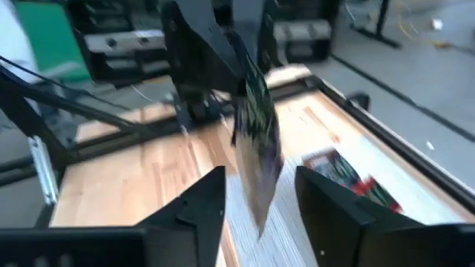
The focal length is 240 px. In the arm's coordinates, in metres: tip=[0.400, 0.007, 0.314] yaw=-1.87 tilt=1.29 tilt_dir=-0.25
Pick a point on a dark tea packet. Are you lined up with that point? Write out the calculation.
Dark tea packet: pixel (257, 141)
Spot straight below the gripper: (264, 173)
Offset right in the image ≈ -0.001 m
Offset up in the image ≈ 0.007 m
Image right, in the arm's axes = (cos(yaw), sin(yaw)) = (cos(-1.87), sin(-1.87)) = (-0.295, -0.956)
Image up, in the arm's axes = (-sin(yaw), cos(yaw)) = (0.956, -0.295)
Move = offset right × image right + offset up × image up = -0.001 × (-0.295, -0.956) + 0.007 × (0.956, -0.295) = (0.007, -0.001) m
New position = tip + move = (0.400, 0.007) + (0.007, -0.001) = (0.407, 0.006) m
Distance to move = √(0.007² + (-0.001)²) = 0.007 m
Lined up (within 0.02 m)? 0.007 < 0.02, so yes
